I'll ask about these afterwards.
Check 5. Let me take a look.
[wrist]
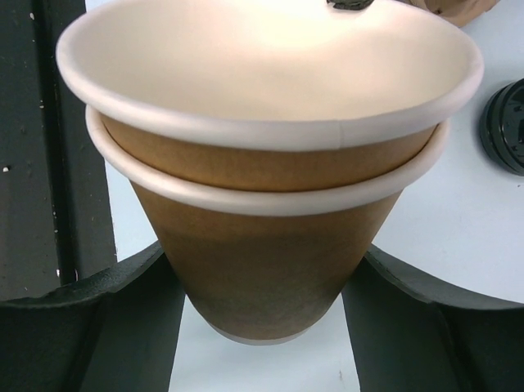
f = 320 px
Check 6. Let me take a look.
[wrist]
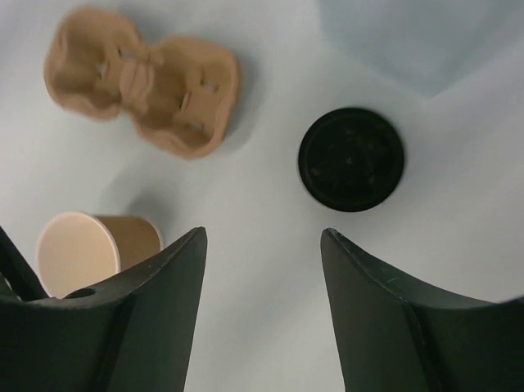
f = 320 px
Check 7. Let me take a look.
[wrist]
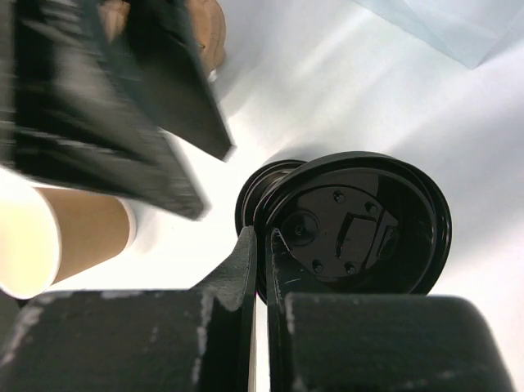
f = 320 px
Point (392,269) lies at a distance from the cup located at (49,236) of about 22.6cm.
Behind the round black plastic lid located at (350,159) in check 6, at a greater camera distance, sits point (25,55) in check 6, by 10.5cm.
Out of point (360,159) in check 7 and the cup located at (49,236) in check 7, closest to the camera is point (360,159) in check 7.
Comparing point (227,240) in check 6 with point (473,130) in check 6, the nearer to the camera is point (473,130) in check 6.
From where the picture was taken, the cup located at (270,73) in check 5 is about 11.8cm away.
